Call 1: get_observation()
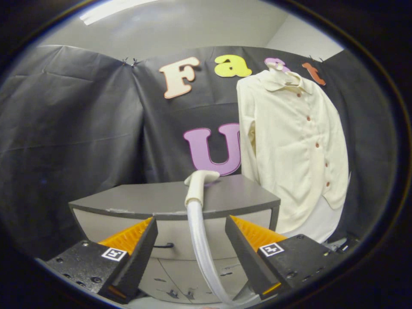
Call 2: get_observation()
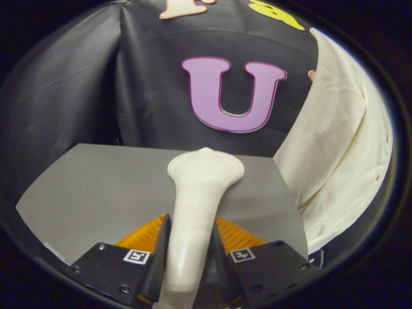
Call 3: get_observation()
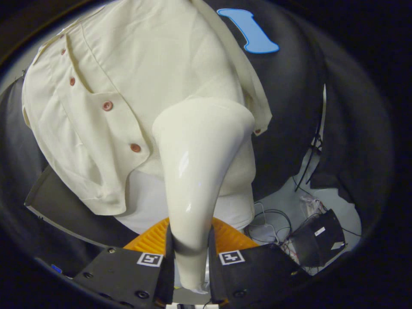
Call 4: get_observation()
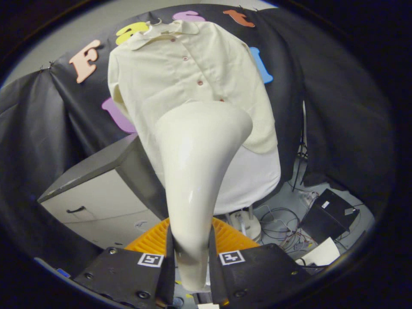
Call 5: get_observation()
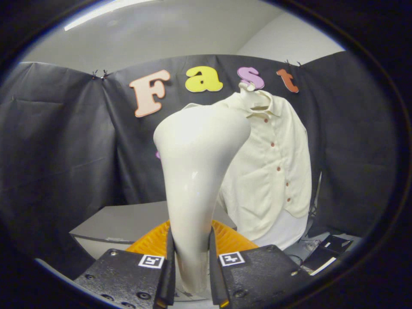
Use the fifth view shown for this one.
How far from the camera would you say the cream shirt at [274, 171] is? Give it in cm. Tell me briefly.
Looks like 45.2 cm.

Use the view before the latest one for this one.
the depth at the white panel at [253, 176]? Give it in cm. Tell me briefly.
Maybe 43.9 cm.

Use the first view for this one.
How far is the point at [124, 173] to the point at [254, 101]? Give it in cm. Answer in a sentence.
It comes to 74.2 cm.

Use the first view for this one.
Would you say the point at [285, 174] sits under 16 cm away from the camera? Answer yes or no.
no

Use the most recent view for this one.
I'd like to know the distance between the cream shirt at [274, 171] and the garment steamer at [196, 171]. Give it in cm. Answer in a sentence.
I'd say 43.8 cm.

